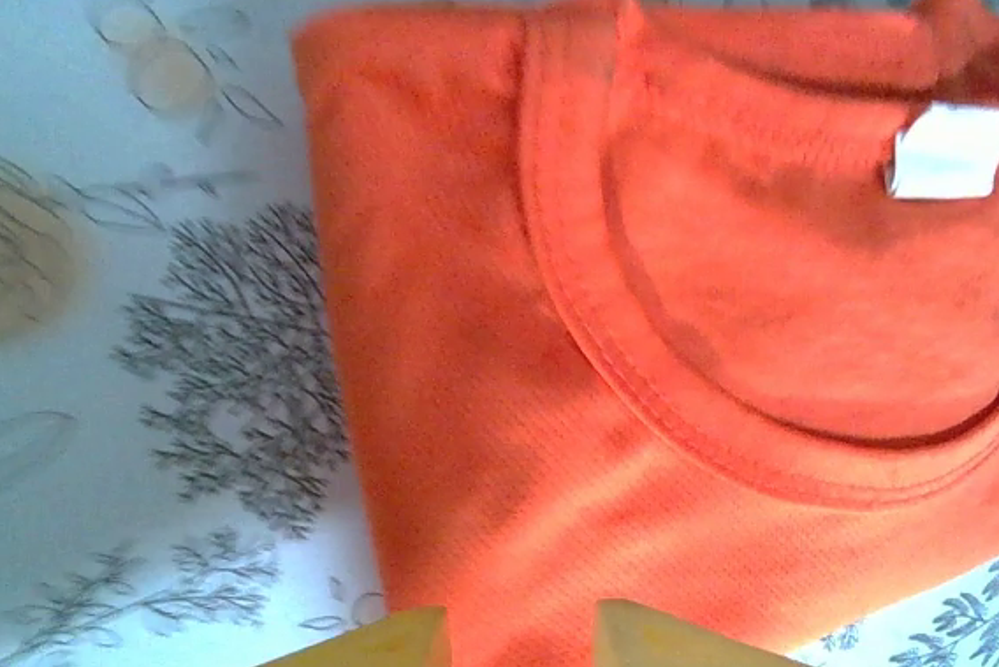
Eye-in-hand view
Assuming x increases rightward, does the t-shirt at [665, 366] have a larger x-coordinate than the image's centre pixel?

yes

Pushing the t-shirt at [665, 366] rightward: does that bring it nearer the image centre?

no

